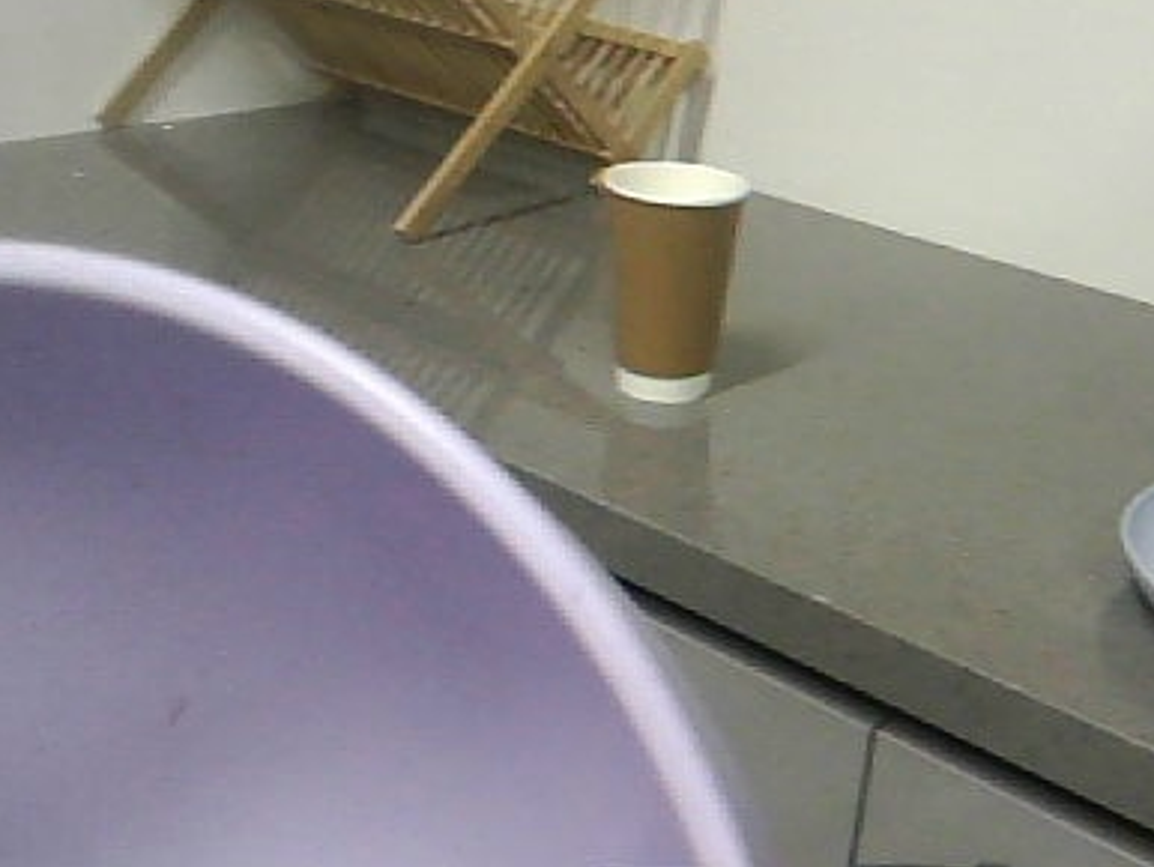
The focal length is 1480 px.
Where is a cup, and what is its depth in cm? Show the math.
Pixel: (671, 210)
Edge pixels: (672, 162), (672, 402)
Apparent size = 402 - 162 = 240 px
True size ≈ 14.9 cm
Depth = focal length × true size / apparent size = 1480 × 14.9 / 240 = 91.9 cm
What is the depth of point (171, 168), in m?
1.277
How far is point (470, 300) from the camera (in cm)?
105.8
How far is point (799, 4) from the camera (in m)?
1.321
